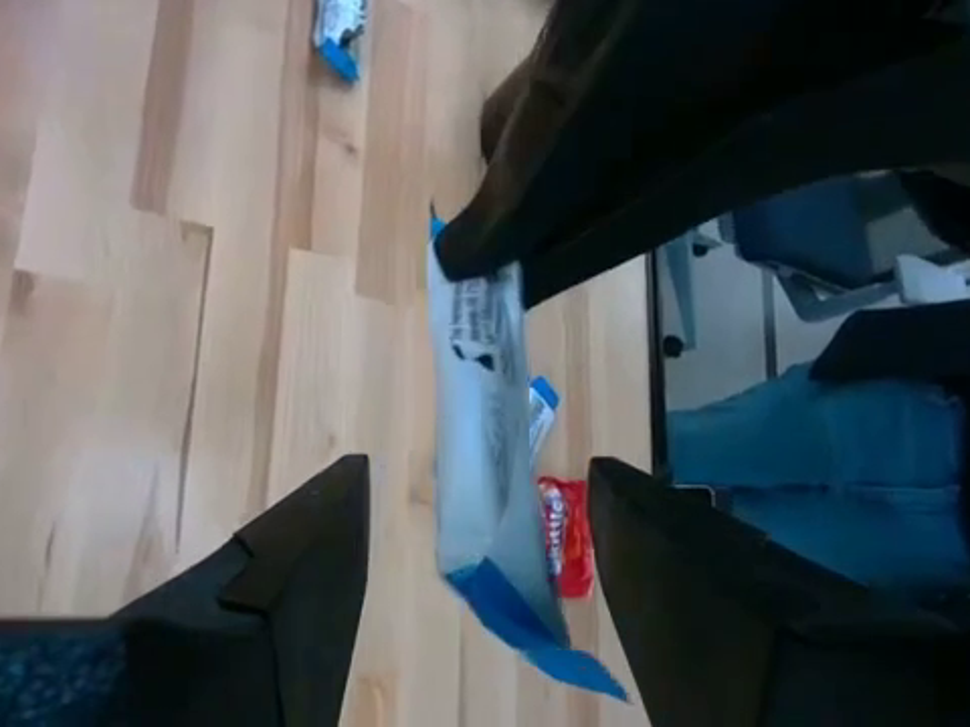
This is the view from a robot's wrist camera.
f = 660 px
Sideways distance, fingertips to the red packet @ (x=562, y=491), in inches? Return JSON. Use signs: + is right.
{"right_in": 3.4}
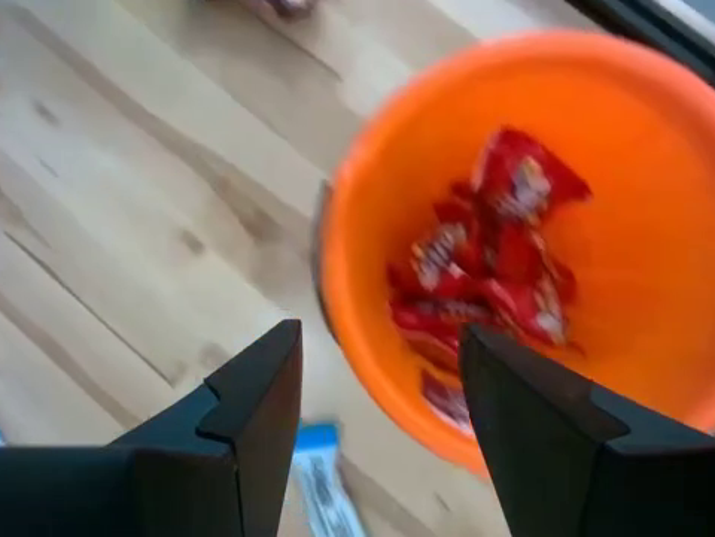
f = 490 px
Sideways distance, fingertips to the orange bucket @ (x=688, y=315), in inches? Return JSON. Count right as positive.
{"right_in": 5.2}
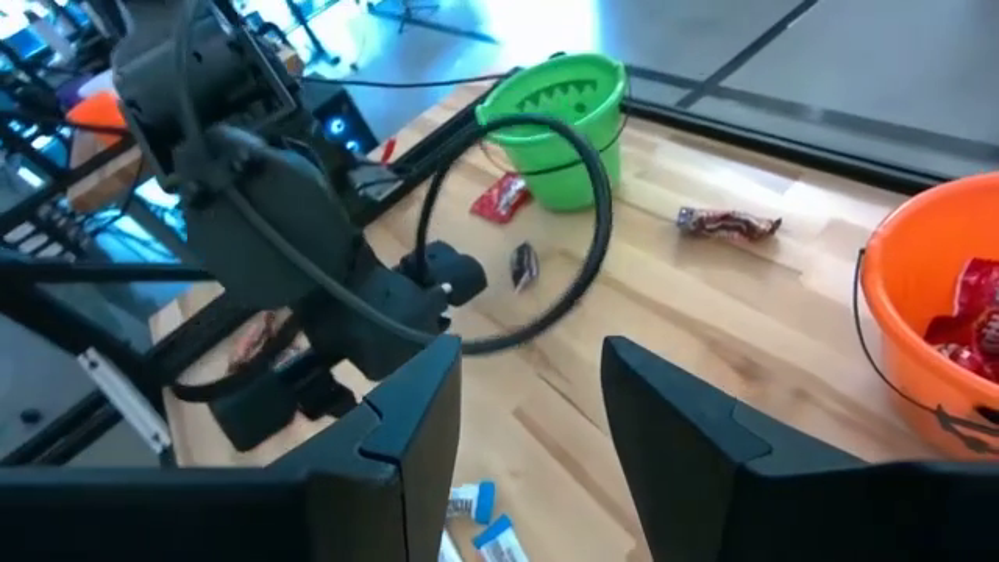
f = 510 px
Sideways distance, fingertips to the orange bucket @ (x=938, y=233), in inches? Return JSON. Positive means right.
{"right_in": 10.8}
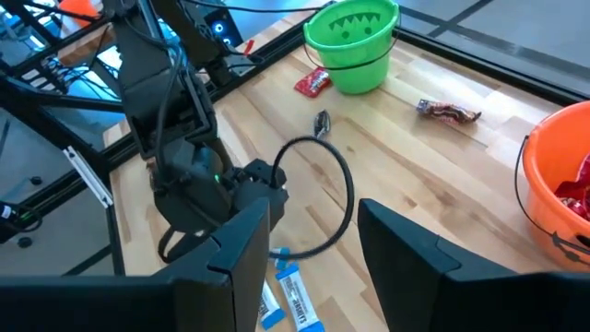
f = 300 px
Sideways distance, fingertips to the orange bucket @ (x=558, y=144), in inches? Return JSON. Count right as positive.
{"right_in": 10.7}
